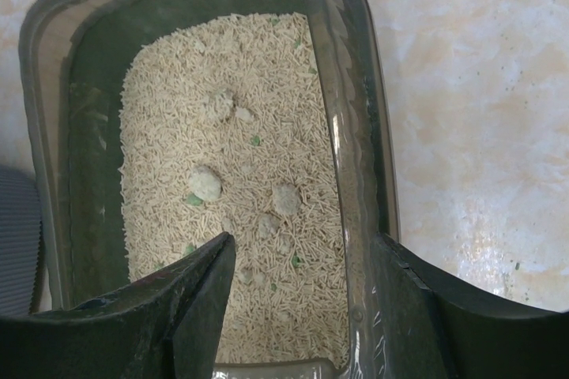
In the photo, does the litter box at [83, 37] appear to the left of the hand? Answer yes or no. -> yes
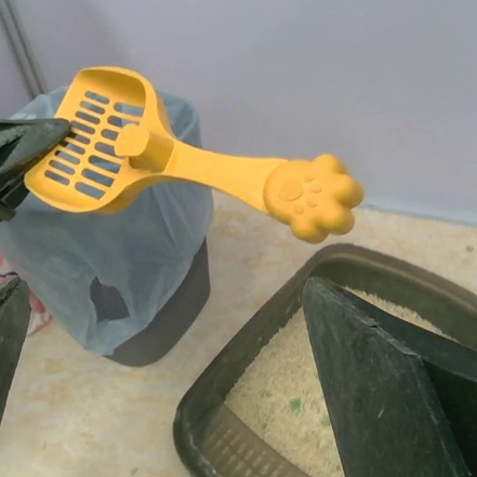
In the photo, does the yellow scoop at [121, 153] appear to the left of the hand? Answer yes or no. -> yes
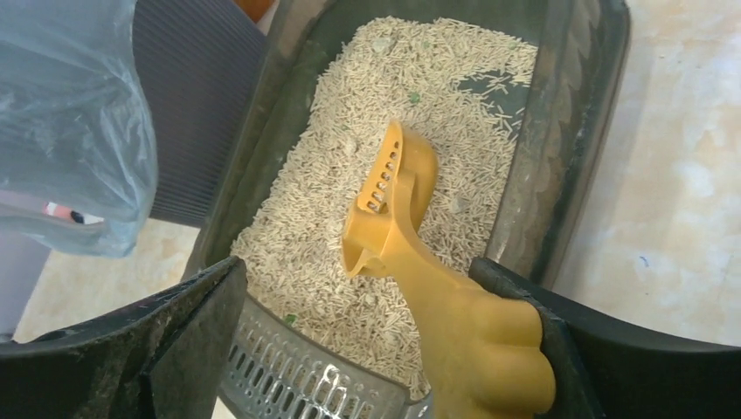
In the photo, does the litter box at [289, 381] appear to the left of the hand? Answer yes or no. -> yes
